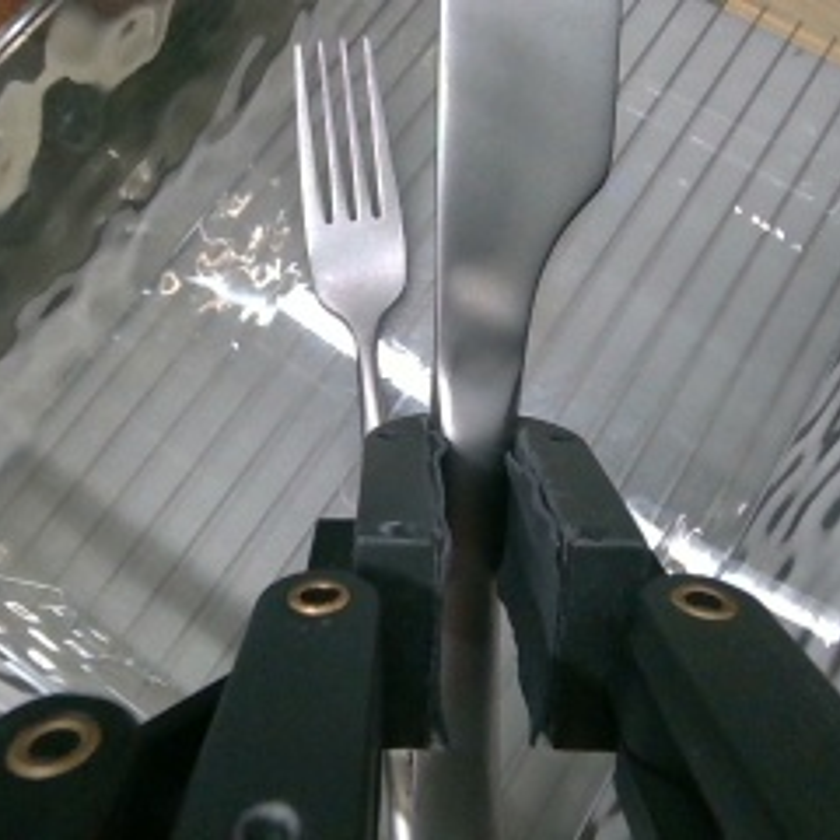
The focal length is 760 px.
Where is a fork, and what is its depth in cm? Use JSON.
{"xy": [351, 225], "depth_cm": 18.8}
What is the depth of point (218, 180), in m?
0.192
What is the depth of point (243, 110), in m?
0.191
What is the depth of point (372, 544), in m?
0.073
